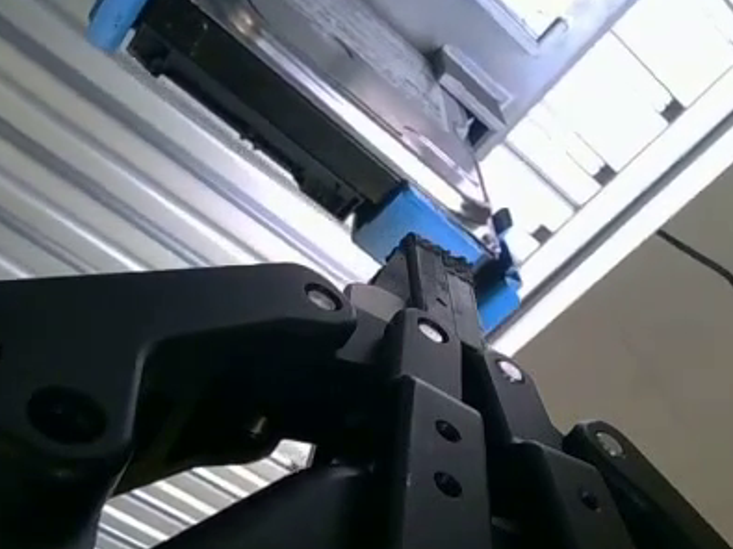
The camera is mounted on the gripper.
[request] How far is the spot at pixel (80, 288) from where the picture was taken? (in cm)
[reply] 9.0 cm
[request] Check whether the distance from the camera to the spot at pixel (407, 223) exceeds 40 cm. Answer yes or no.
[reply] No
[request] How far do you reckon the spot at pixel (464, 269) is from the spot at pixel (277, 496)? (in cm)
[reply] 9.2 cm
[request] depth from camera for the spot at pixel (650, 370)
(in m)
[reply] 1.274 m
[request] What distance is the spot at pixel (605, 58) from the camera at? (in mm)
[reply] 316 mm
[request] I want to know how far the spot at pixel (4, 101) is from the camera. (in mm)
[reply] 336 mm
